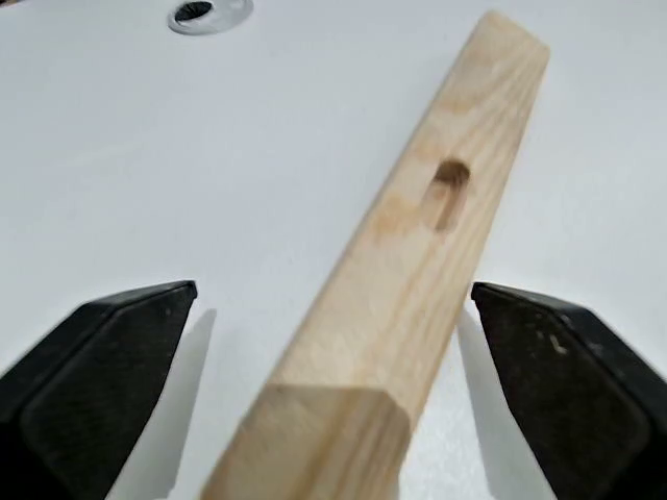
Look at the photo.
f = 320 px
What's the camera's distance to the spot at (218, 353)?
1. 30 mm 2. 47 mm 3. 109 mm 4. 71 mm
3
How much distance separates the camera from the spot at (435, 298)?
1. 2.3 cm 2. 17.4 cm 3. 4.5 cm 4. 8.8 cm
4
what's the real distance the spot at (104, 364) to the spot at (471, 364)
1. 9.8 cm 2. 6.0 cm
1
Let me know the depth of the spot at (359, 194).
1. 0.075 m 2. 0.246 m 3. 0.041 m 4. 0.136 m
4
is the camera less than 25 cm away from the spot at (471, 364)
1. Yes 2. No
1
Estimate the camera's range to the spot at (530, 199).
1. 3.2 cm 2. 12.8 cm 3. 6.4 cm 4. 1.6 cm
2
